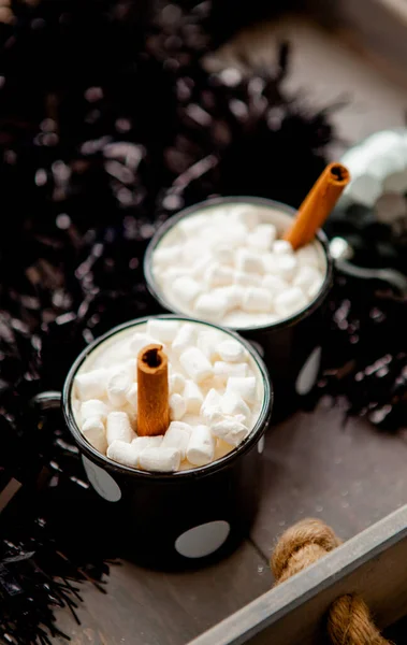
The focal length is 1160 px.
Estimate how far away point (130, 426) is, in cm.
47.2
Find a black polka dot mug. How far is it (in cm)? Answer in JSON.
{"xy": [178, 496], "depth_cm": 45.8}
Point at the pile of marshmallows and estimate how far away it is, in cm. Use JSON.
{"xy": [193, 396], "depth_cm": 47.6}
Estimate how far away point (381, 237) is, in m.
0.589
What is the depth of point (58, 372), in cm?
53.9
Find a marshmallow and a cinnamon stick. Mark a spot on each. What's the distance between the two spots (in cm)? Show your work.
Marshmallow: pixel (160, 459), depth ≈ 45.0 cm
Cinnamon stick: pixel (153, 391), depth ≈ 44.6 cm
Gap in the image plane ≈ 2.7 cm
Depth gap = 45.0 - 44.6 = 0.4 cm
Total distance = √(gap in the image plane² + depth gap²) = √(2.7² + 0.4²) = 2.7 cm
